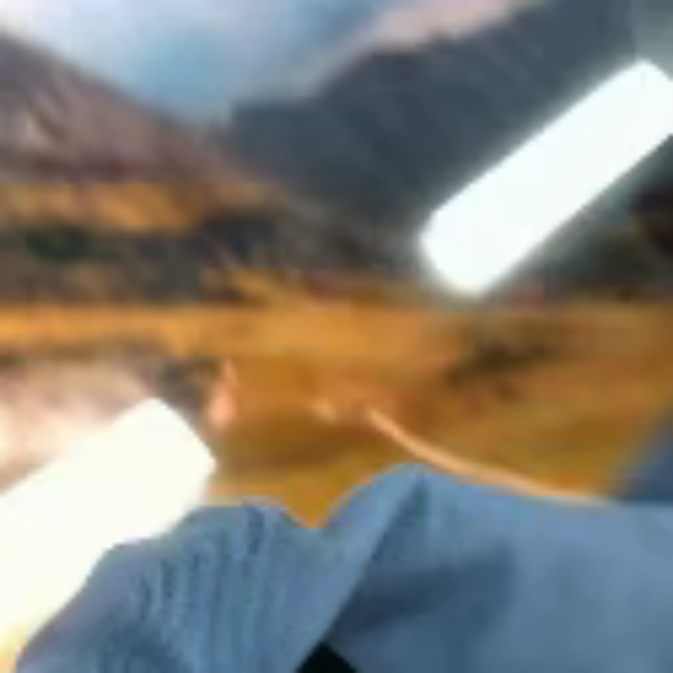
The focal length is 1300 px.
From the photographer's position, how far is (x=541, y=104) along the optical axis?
3.047 ft

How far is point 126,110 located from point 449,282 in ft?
0.735

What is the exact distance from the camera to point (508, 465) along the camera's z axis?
0.761 meters

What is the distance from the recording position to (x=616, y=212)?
89.9 cm

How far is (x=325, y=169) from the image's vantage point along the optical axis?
828 millimetres

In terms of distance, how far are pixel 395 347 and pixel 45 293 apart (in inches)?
8.17

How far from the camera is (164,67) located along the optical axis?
824 mm

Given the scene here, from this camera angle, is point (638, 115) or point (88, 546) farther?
point (638, 115)

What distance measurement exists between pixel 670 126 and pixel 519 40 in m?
0.124

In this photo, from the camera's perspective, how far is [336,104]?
86.3cm

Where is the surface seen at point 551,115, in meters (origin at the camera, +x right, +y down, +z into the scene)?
(0.148, -0.151, 0.925)

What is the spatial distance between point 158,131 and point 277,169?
0.076 m

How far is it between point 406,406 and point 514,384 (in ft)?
0.252

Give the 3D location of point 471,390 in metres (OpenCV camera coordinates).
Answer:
(0.080, 0.032, 0.778)

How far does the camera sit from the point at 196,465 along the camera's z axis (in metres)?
0.686

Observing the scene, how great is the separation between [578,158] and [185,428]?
0.369m

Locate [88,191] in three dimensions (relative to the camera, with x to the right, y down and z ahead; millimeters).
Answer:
(-144, -84, 755)

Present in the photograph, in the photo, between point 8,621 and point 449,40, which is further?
point 449,40

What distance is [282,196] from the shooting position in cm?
80.4

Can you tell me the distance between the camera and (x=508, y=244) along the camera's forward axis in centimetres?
84.7

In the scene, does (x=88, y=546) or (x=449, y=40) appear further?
(x=449, y=40)
